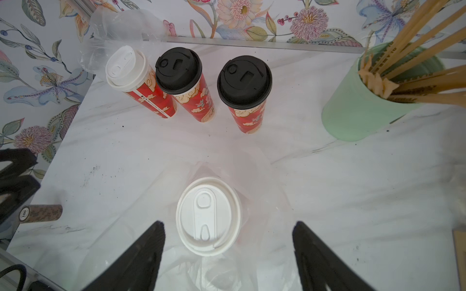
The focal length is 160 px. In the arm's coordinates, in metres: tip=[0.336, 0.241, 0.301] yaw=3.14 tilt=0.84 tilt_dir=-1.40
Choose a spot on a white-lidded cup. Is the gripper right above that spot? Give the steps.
White-lidded cup: pixel (209, 205)
Going straight down, the gripper lands at: (253, 212)
Offset right in the picture ≈ -0.046 m
Offset up in the picture ≈ 0.013 m
Picture right, in the arm's axes = (cos(yaw), sin(yaw)) = (cos(3.14), sin(3.14)) = (-1.000, 0.002)
Picture up, in the arm's axes = (-sin(yaw), cos(yaw)) = (-0.002, -1.000)
Move = offset right × picture right + offset up × picture up = -0.046 × (-1.000, 0.002) + 0.013 × (-0.002, -1.000) = (0.046, -0.013) m
Goal = tip + move = (0.336, 0.241) + (0.046, -0.013) = (0.382, 0.228) m
Distance to move = √(0.046² + (-0.013)²) = 0.048 m
Lined up (within 0.02 m)? 0.048 ≥ 0.02, so no
